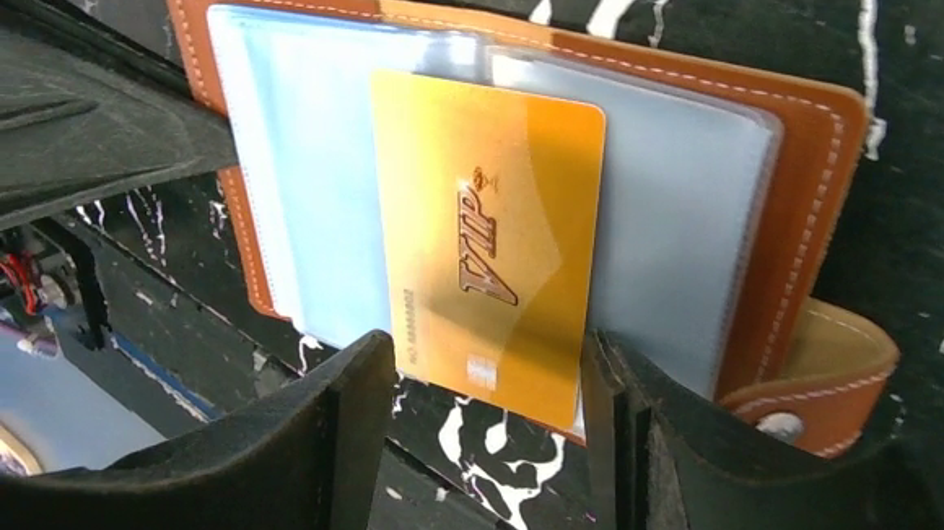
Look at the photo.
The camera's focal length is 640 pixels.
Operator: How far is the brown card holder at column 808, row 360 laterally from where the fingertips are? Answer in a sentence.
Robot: Relative to the jaws, the side-to-side position of the brown card holder at column 808, row 360 is 6.3 cm right.
